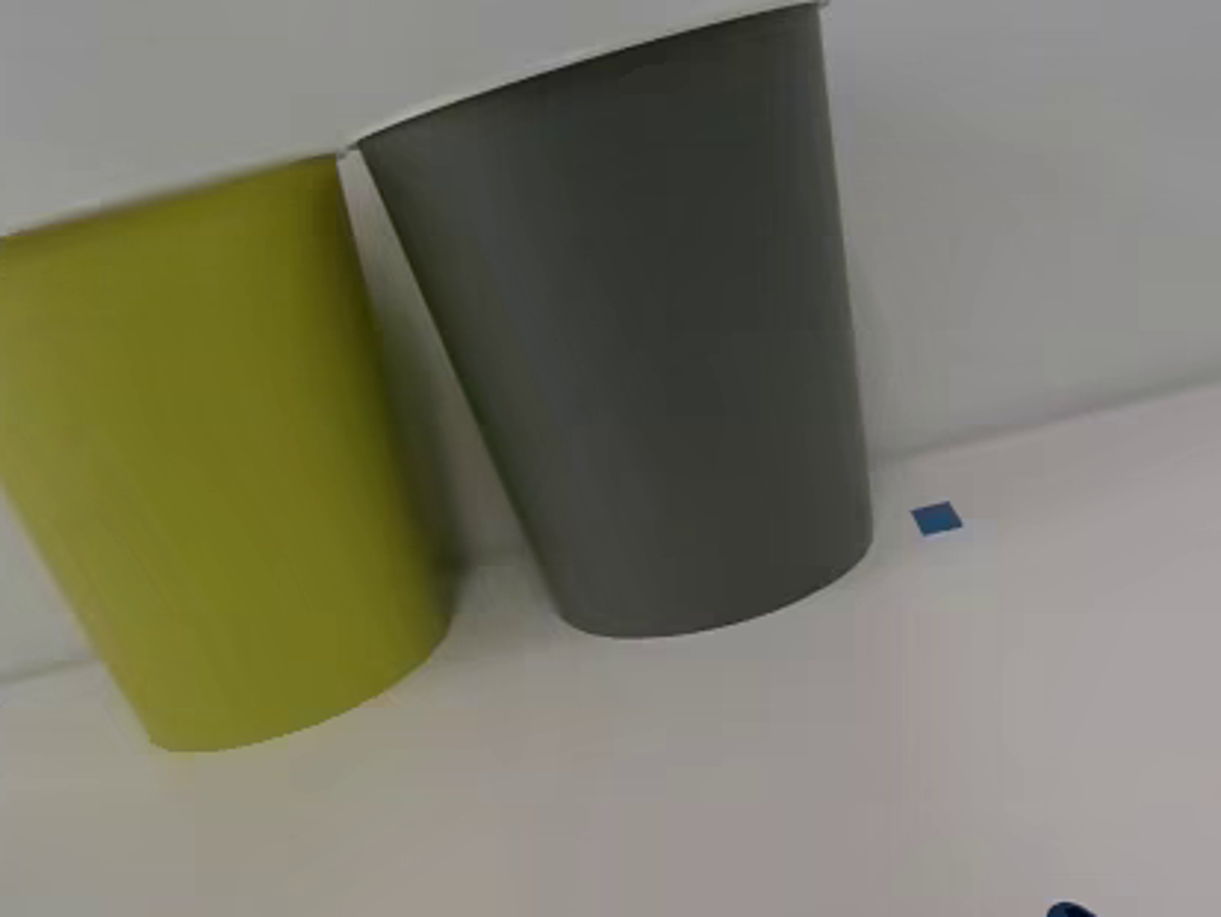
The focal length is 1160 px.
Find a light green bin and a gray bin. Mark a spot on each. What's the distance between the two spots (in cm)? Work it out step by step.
Light green bin: at (207, 467), depth ≈ 47.0 cm
Gray bin: at (650, 346), depth ≈ 44.8 cm
Offset in the image plane ≈ 18.5 cm
Depth offset = 47.0 − 44.8 = 2.2 cm
Distance = √(offset in the image plane² + depth offset²) = √(18.5² + 2.2²) = 18.6 cm
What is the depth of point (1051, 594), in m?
0.444
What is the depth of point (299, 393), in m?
0.480
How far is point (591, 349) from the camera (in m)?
0.451
